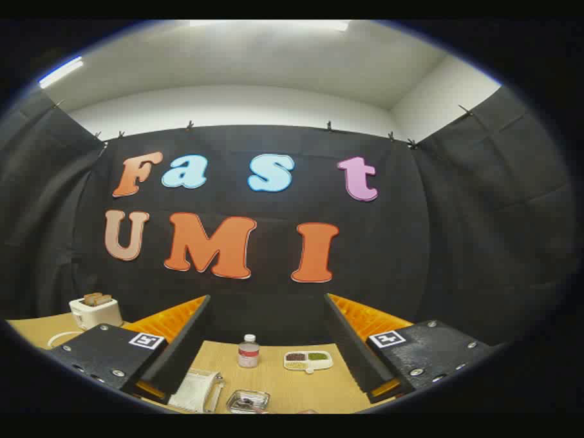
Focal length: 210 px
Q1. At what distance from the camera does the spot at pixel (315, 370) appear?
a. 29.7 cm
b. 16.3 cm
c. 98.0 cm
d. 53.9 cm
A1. d. 53.9 cm

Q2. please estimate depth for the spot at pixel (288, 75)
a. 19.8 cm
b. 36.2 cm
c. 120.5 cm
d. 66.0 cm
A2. c. 120.5 cm

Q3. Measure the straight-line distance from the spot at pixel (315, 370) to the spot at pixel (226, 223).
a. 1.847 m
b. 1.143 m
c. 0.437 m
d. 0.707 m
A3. d. 0.707 m

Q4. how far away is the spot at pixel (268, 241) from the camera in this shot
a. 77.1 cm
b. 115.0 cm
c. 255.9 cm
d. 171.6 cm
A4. a. 77.1 cm

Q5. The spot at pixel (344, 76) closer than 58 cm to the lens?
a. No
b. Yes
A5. a. No

